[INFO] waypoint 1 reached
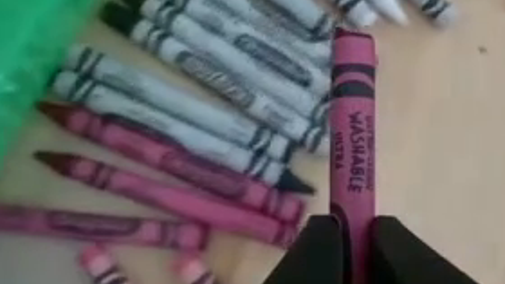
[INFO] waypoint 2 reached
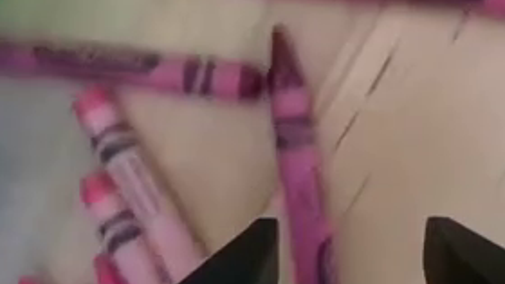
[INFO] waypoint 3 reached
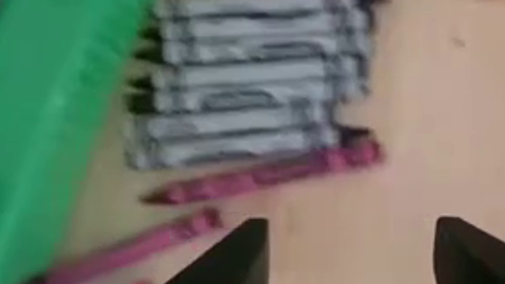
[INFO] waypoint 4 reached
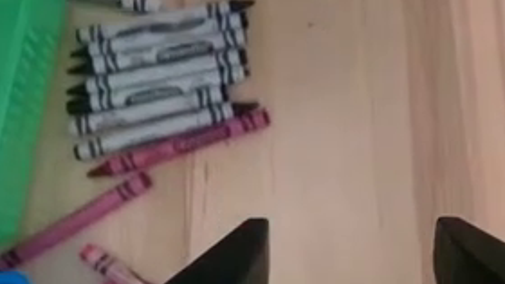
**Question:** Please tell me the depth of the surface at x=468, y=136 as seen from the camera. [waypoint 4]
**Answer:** Around 28.3 centimeters.

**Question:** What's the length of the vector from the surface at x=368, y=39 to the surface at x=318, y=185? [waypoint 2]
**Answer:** 3.3 centimeters

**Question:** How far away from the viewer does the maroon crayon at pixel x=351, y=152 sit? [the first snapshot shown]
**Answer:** Close to 10.4 centimeters.

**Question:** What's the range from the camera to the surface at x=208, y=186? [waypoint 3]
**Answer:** About 22.2 centimeters.

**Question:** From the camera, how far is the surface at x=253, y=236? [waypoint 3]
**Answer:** The camera is 9.6 centimeters from the surface at x=253, y=236.

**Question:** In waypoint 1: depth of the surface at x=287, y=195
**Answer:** About 19.1 centimeters.

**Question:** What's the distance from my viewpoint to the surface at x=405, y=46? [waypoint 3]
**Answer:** The surface at x=405, y=46 sits about 21.9 centimeters away.

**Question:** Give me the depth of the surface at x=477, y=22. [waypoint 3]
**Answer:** I'd say 21.5 centimeters.

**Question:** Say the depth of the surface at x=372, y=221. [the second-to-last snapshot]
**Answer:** About 21.5 centimeters from the camera.

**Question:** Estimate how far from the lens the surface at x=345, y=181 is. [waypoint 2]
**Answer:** Estimated at 12.4 centimeters.

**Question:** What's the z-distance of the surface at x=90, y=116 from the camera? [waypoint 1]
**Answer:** Close to 19.1 centimeters.

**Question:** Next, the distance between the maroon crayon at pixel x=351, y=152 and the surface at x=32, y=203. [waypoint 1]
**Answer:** Just about 12.3 centimeters.

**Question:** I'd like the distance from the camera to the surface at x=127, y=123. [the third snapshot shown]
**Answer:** Somewhere near 23.3 centimeters.

